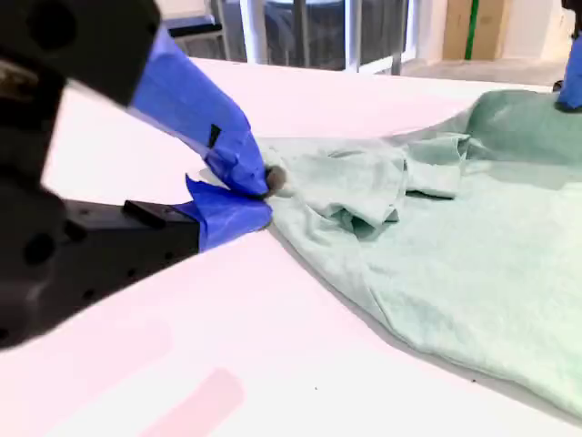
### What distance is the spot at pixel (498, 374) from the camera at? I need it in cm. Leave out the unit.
16.2

